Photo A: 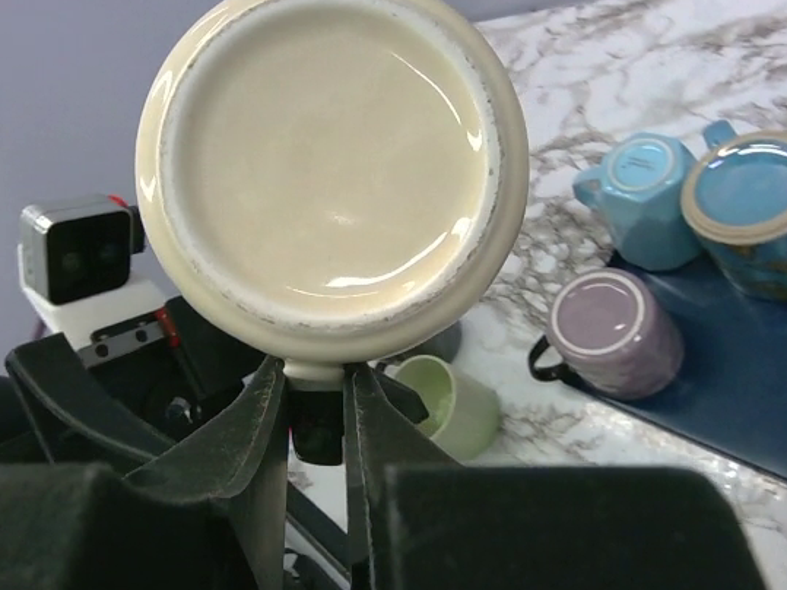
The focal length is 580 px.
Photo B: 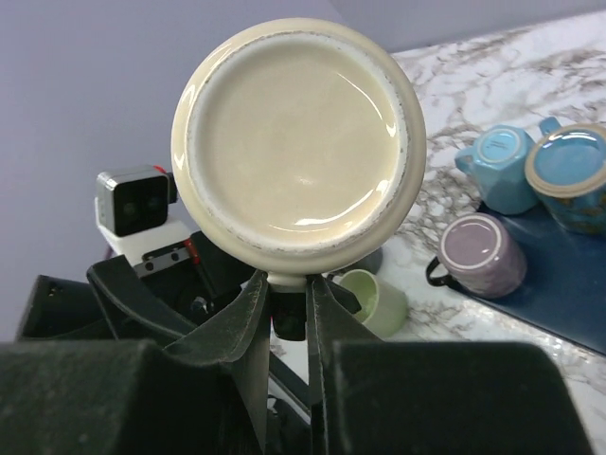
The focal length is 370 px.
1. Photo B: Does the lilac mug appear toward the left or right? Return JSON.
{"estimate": "right"}
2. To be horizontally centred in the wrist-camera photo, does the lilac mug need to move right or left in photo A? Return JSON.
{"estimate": "left"}
